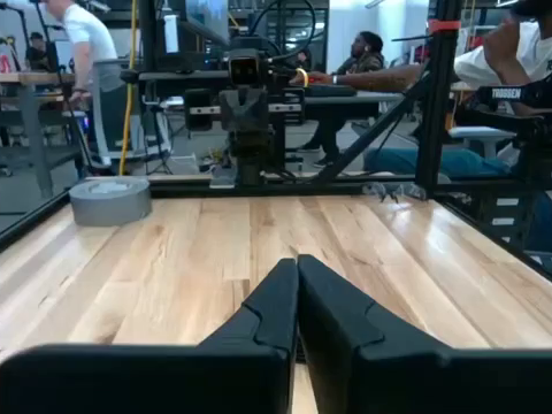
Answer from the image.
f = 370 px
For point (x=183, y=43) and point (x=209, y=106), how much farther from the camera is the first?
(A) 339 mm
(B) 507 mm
B

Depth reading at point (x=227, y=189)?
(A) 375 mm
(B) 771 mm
B

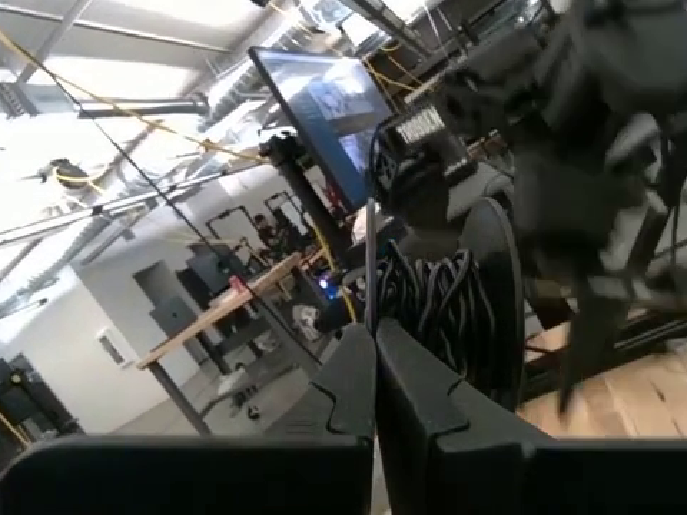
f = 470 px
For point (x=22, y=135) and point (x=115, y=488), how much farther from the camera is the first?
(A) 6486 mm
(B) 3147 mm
B

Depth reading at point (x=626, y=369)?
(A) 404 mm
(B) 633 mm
B

